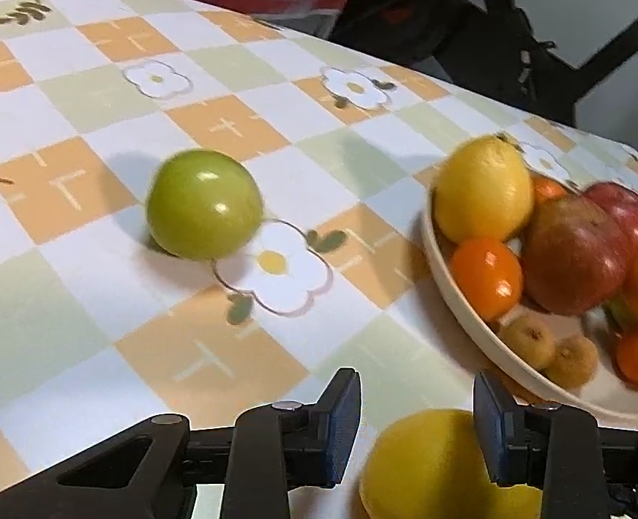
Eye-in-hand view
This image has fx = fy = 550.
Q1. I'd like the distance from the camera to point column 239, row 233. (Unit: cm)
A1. 21.7 centimetres

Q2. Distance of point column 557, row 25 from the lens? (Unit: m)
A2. 1.275 metres

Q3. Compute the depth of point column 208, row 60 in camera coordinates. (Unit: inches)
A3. 13.6 inches

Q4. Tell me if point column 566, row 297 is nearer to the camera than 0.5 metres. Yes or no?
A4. yes

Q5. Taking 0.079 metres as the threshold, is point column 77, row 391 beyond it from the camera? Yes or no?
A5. yes

